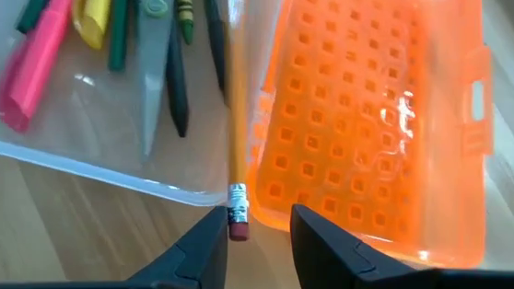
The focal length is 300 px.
**Based on the hand-eye camera, up or down to aim at the pink marker? Use a full sentence.**
For the fingers to point right at the pink marker, the wrist-cam view says move up.

**The pink marker — left of the gripper or not? Yes or no?**
Yes

**is the dark pen at 175,67 more right than the gripper fingers
Yes or no?**
No

**Is the orange pencil left or right of the gripper, and by how much in cm? Use a full sentence.**
The lateral offset of the orange pencil from the gripper fingertips is 0.7 centimeters to the left.

**Distance the end effector must still advance to come level with the orange pencil in cm? Use a full sentence.**
The forward distance from the fingertips along the gripper's axis to the orange pencil is 6.6 centimeters.

